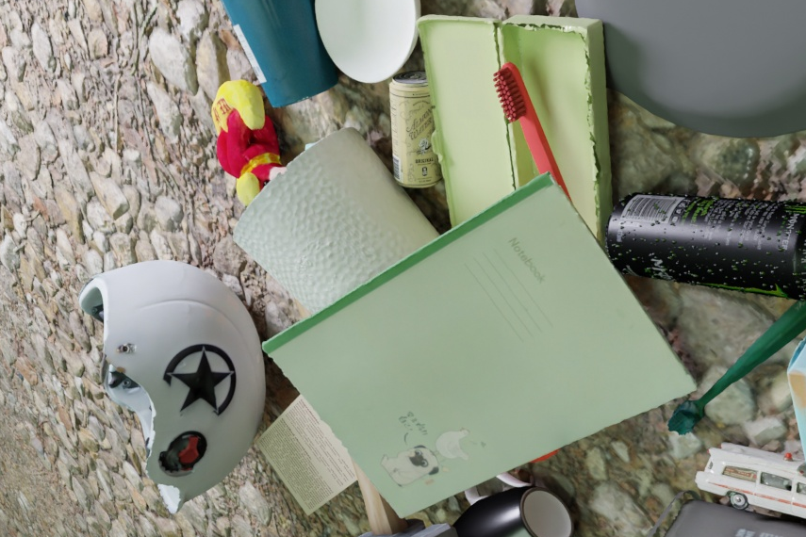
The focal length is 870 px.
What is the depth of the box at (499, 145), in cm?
58.5
